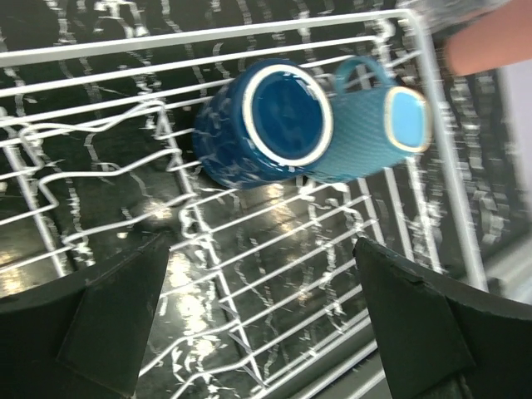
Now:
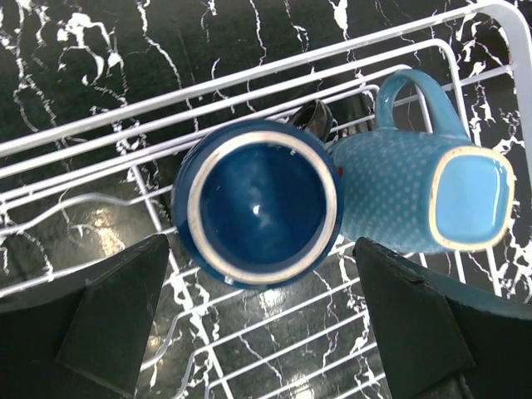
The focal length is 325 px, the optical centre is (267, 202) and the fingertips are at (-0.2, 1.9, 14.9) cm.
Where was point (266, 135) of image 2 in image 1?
[288, 68]
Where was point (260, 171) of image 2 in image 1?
[285, 92]
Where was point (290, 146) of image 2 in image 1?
[302, 77]
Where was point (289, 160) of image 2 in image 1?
[301, 87]
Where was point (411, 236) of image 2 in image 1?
[375, 144]
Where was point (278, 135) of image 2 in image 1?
[295, 69]
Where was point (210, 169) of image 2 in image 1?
[256, 84]
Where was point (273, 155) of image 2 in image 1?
[292, 83]
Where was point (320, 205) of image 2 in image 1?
[321, 120]
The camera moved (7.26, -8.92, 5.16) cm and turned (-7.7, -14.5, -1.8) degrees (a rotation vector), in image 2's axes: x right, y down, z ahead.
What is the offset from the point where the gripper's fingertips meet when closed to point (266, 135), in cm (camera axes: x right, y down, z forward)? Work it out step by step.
Match in image 1: (288, 68)
Lens distortion: small
Without the rotation = (288, 68) rotated by (7.7, 14.5, 1.8) degrees = (384, 6)
Disparity in y = 6 − 135 = -129 px
Pixels from centre = 6 − 202 = -196 px
Depth = (focal length × move down − pixels from centre × move ahead) ÷ disparity = (325 × (-8.92) − (-196) × 5.16) ÷ (-129) = (-2899 − (-1011.36)) ÷ (-129) = -1887.64 ÷ (-129) = 14.6 cm
Right of the camera = (x − centre x) × depth ÷ focal length = (266 − 267) × 14.6 ÷ 325 = 0.0 cm
Down from the camera = (y − centre y) × depth ÷ focal length = (135 − 202) × 14.6 ÷ 325 = -3.0 cm
From the fingertips = (right, down, depth) − fingertips = (0.0, -3.0, 14.6) − (-0.2, 1.9, 14.9) = (0.2, -4.9, -0.3) cm
Would the fingertips close on that exact spot? no
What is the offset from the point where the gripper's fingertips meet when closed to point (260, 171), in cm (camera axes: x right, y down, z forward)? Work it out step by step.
Match in image 1: (285, 92)
Lens distortion: small
Without the rotation = (285, 92) rotated by (7.7, 14.5, 1.8) degrees = (379, 35)
Disparity in y = 35 − 171 = -136 px
Pixels from centre = 35 − 202 = -167 px
Depth = (focal length × move down − pixels from centre × move ahead) ÷ disparity = (325 × (-8.92) − (-167) × 5.16) ÷ (-136) = (-2899 − (-861.72)) ÷ (-136) = -2037.28 ÷ (-136) = 15.0 cm
Right of the camera = (x − centre x) × depth ÷ focal length = (260 − 267) × 15.0 ÷ 325 = -0.3 cm
Down from the camera = (y − centre y) × depth ÷ focal length = (171 − 202) × 15.0 ÷ 325 = -1.4 cm
From the fingertips = (right, down, depth) − fingertips = (-0.3, -1.4, 15.0) − (-0.2, 1.9, 14.9) = (-0.1, -3.3, 0.1) cm
Would the fingertips close on that exact spot? no
